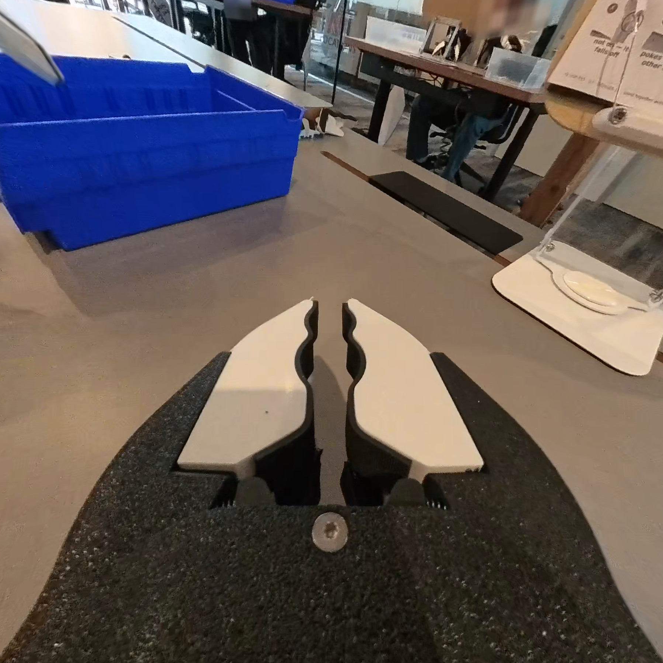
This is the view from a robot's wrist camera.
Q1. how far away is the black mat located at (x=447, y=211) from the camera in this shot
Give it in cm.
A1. 47.1

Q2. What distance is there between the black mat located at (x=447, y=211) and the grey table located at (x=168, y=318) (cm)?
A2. 43.2

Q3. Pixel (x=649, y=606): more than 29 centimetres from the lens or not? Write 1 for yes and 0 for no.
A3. 0

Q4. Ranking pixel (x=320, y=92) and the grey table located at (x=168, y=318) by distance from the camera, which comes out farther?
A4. pixel (x=320, y=92)

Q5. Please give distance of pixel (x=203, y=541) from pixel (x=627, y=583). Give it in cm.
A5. 24.9

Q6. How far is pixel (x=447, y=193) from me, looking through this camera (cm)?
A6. 52.3

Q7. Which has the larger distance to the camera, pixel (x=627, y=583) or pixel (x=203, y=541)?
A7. pixel (x=627, y=583)

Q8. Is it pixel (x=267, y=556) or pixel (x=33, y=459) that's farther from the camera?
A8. pixel (x=33, y=459)

